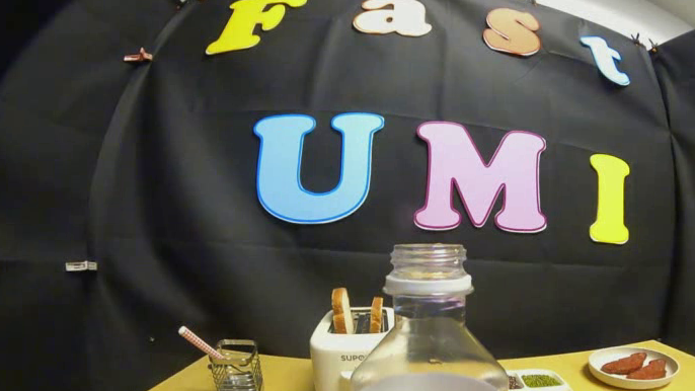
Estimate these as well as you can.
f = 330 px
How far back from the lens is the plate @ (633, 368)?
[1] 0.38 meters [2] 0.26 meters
[1] 0.38 meters

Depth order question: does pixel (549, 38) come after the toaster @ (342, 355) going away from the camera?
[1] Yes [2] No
[1] Yes

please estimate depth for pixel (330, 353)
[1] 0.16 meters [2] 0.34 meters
[2] 0.34 meters

